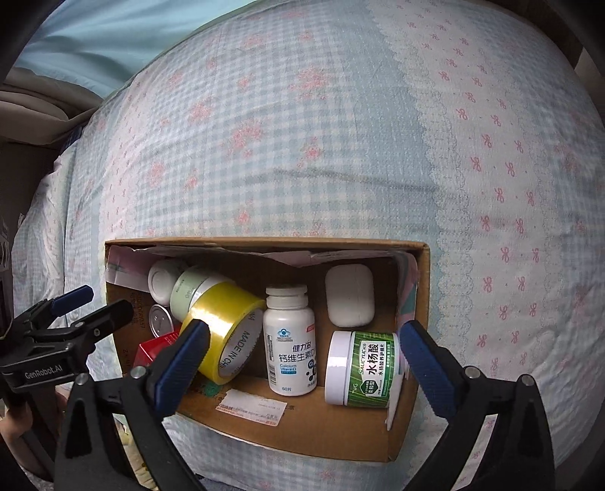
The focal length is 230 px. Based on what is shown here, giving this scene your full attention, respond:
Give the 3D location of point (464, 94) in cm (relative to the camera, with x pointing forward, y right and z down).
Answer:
(16.5, 18.8, -18.8)

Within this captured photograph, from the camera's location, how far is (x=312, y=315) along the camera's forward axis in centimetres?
20.0

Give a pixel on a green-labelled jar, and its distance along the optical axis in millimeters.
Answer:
(363, 367), 150 millimeters

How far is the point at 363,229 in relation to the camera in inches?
8.37

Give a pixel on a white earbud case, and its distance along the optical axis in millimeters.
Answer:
(350, 295), 203 millimeters

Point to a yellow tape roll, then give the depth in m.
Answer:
(226,332), 0.168 m

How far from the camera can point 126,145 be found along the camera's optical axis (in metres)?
0.33

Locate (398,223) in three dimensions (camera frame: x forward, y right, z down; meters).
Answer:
(0.202, 0.090, -0.032)

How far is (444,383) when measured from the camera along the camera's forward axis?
0.221ft

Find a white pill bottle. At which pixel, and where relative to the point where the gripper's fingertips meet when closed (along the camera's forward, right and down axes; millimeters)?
(290, 340), offset (58, -11, 33)

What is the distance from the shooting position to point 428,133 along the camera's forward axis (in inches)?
7.26

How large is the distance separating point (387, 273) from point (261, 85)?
10.92 inches

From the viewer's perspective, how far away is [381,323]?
0.20 meters

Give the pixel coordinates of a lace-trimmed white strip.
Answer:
(492, 150)

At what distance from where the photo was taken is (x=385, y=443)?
0.13 meters

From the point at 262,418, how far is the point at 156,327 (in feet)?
0.59

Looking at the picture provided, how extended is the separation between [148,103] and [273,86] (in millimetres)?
313

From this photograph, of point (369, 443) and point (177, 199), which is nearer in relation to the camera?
point (369, 443)

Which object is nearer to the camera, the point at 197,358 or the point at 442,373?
the point at 442,373

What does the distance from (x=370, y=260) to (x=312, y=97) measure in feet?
0.63

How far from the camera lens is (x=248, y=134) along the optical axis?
0.24m

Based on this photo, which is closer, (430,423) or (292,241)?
(292,241)
